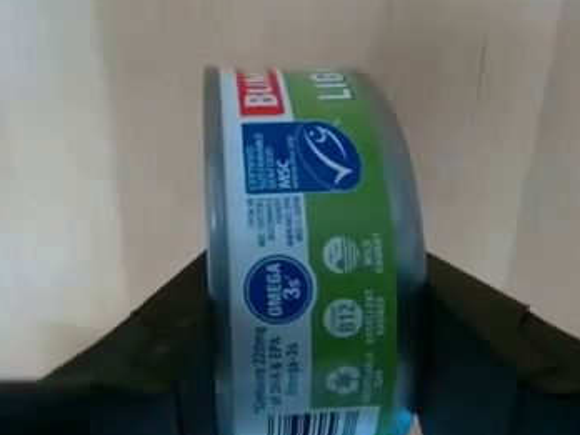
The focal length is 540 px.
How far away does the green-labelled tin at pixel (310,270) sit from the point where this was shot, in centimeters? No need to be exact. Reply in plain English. The camera sees the green-labelled tin at pixel (310,270) at a depth of 8 cm.
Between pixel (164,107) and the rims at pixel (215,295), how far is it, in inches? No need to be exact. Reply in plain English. A string stretched from the rims at pixel (215,295) to pixel (164,107) would measure 5 in.
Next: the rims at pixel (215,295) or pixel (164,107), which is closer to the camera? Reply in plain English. Comparing how far the rims at pixel (215,295) and pixel (164,107) are from the camera, the nearer is the rims at pixel (215,295).
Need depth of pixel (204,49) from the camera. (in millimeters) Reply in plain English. The range from the camera to pixel (204,49) is 172 mm.
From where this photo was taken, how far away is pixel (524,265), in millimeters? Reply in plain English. The camera is separated from pixel (524,265) by 186 mm.
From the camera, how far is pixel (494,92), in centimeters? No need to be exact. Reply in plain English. Pixel (494,92) is at a depth of 16 cm.
